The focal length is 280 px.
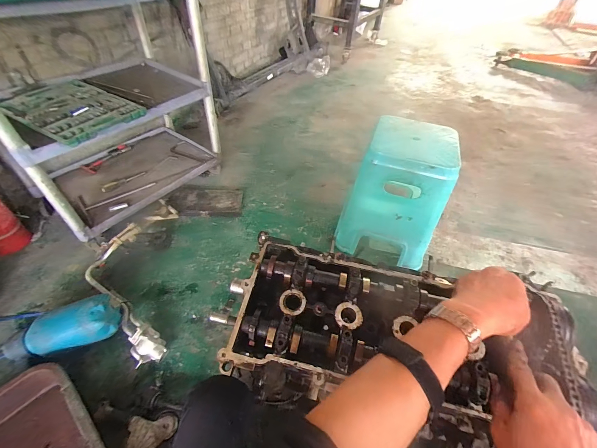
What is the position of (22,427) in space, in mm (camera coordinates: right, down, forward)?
(-704, 518, 704)

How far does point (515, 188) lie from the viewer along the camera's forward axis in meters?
1.372

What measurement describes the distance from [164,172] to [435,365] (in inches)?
49.65

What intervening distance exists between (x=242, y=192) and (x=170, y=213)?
0.331m

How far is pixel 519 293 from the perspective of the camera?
0.327m

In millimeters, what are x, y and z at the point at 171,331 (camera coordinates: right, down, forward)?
(-406, 341, 879)

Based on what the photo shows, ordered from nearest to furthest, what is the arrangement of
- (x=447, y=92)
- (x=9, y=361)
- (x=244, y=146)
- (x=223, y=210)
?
(x=9, y=361) → (x=223, y=210) → (x=244, y=146) → (x=447, y=92)

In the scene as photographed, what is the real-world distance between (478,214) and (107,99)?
1.558m

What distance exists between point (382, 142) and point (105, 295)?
0.992 m

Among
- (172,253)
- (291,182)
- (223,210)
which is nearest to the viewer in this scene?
(172,253)

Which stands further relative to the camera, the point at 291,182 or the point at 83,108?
the point at 291,182

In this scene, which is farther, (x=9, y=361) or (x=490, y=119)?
(x=490, y=119)

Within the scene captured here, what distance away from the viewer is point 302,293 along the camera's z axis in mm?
441

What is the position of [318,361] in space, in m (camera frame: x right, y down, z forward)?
(0.028, 0.193, 0.386)

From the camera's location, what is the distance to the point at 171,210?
1170 millimetres

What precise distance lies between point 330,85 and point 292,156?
1.055 m

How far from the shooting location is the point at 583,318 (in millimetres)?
983

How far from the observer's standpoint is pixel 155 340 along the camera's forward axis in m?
0.810

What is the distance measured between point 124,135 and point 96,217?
0.544 meters

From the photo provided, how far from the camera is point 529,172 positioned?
57.77 inches

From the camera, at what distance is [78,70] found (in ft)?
3.684

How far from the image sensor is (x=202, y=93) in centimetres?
108.6

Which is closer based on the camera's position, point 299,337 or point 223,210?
point 299,337
